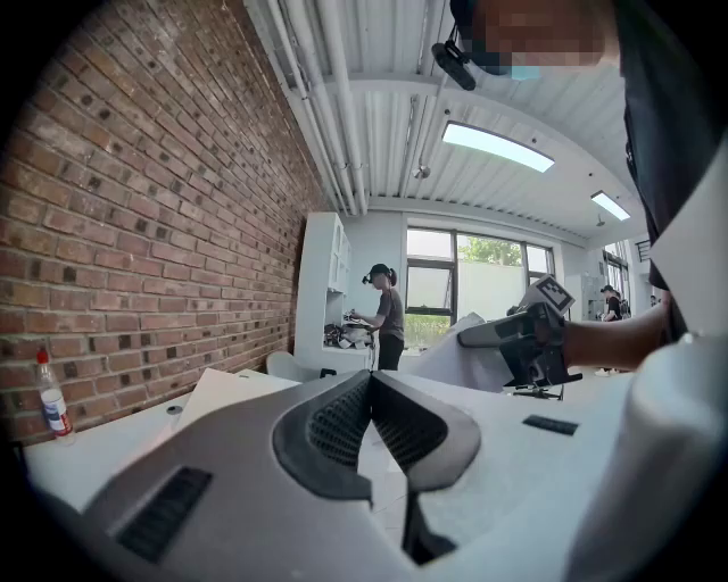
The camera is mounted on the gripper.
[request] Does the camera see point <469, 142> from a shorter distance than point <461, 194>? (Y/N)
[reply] Y
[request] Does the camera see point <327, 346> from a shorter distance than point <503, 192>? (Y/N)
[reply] Y
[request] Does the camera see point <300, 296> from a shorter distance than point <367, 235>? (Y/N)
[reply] Y
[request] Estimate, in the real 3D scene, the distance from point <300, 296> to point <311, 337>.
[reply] Around 0.35 metres
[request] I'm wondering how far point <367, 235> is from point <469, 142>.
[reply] Around 1.90 metres
